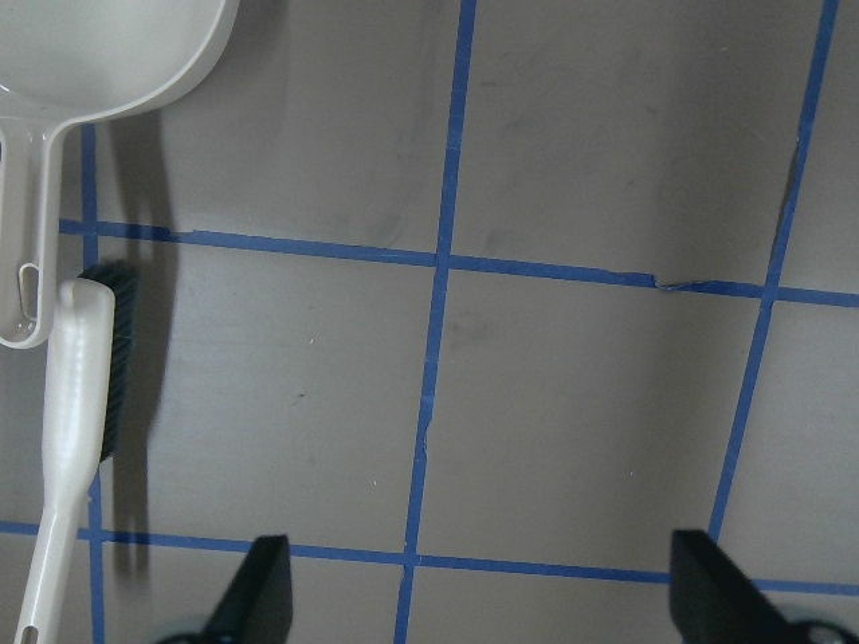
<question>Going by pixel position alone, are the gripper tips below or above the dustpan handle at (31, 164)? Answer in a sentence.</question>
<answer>The gripper tips appear below the dustpan handle at (31, 164) in the camera image.</answer>
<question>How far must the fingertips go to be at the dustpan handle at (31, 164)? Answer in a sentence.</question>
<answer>From the fingertips, the distance to the dustpan handle at (31, 164) comes to 33.8 cm.</answer>
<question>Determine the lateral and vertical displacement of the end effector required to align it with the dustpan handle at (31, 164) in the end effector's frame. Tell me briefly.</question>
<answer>It's 24.0 cm to the left and 12.7 cm up.</answer>
